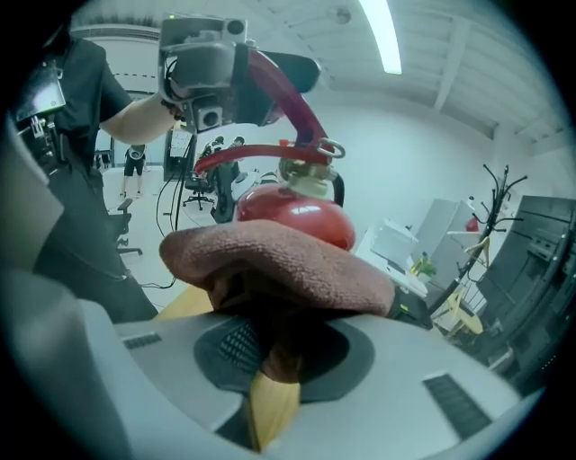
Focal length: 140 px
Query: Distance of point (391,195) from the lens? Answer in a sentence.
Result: Point (391,195) sits about 1.64 m away.
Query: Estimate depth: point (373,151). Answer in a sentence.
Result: That's 1.64 m.
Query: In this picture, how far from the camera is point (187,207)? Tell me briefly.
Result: Somewhere near 2.43 m.
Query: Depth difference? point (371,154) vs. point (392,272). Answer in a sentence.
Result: It's 0.86 m farther away.
